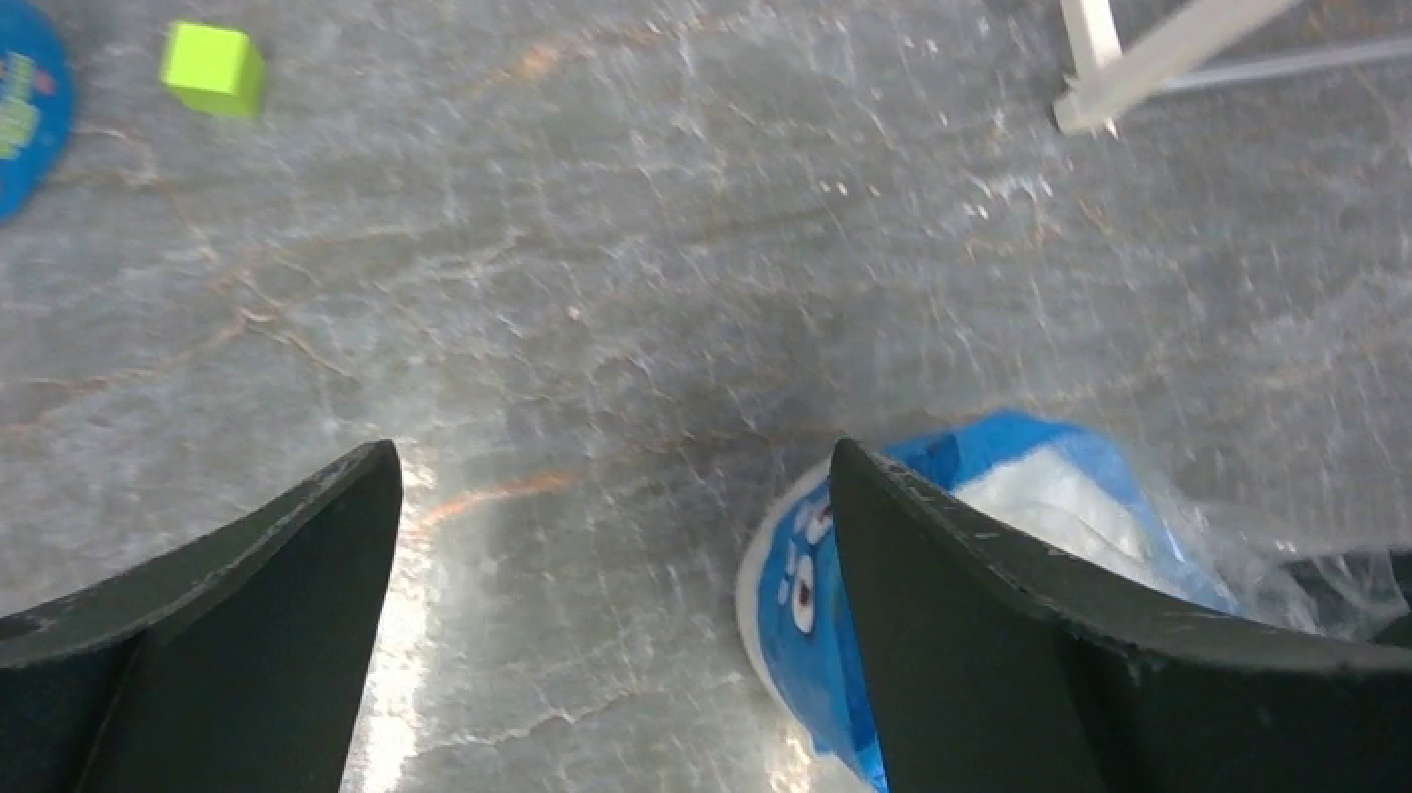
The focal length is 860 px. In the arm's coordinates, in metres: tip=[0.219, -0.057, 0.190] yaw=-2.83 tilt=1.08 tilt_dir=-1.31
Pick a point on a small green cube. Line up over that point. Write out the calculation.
Small green cube: at (211, 62)
Going straight down, the gripper lands at: (578, 500)
Offset right in the image ≈ -0.135 m
Offset up in the image ≈ 0.156 m
Image right, in the arm's axes = (cos(yaw), sin(yaw)) = (cos(-2.83), sin(-2.83)) = (-0.952, -0.307)
Image up, in the arm's axes = (-sin(yaw), cos(yaw)) = (0.307, -0.952)
Move = offset right * image right + offset up * image up = -0.135 * (-0.952, -0.307) + 0.156 * (0.307, -0.952) = (0.176, -0.107) m
New position = tip + move = (0.219, -0.057) + (0.176, -0.107) = (0.395, -0.164) m
Distance to move = sqrt(0.176^2 + (-0.107)^2) = 0.206 m
Already lined up (within 0.02 m)? 0.206 >= 0.02, so no
